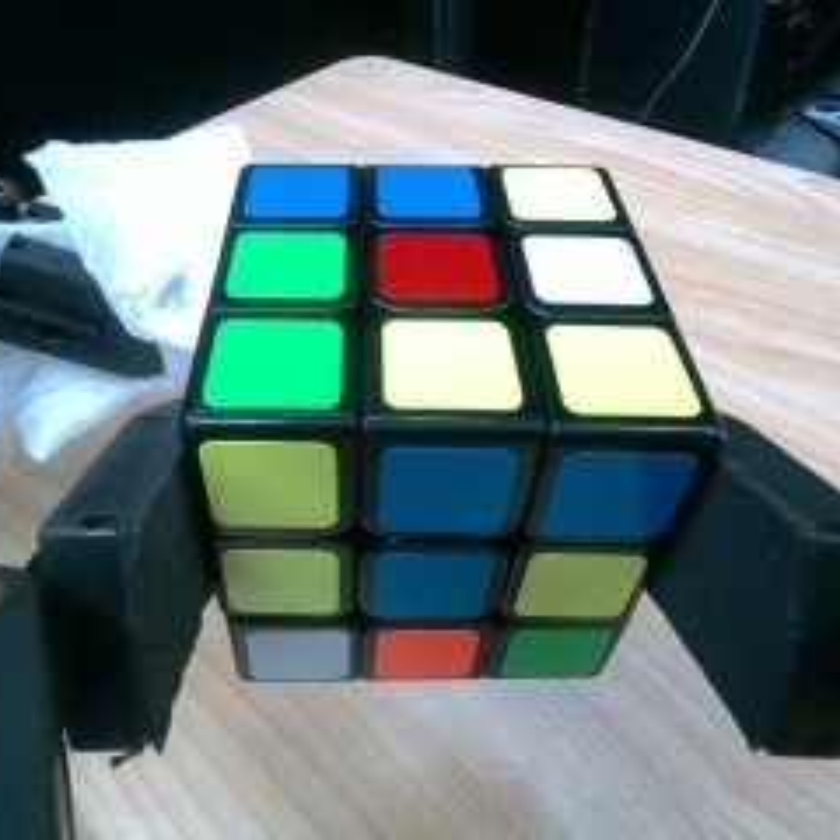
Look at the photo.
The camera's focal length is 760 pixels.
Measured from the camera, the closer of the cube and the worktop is the cube.
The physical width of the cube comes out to 5.0 centimeters.
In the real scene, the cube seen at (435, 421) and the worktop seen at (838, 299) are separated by 28.8 centimeters, point to point.
